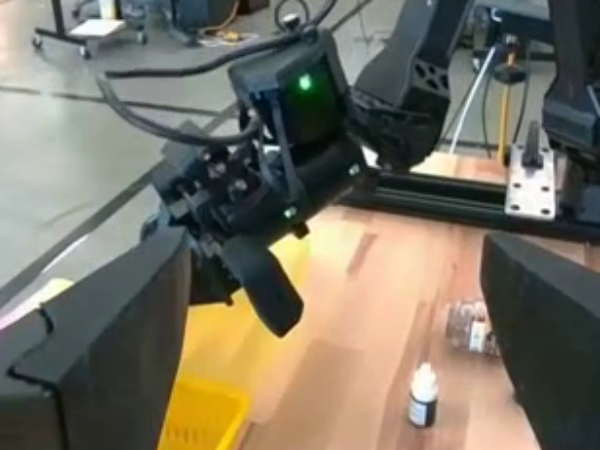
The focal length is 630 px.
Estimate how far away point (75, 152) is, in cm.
289.5
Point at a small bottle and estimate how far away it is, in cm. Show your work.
Location: (423, 390)
Edges: (423, 363), (423, 425)
Apparent size = 425 - 363 = 62 px
Real size ≈ 4.4 cm
Depth = focal length · real size / apparent size = 630 · 4.4 / 62 = 44.7 cm
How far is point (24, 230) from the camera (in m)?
2.316
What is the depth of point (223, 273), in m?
0.426
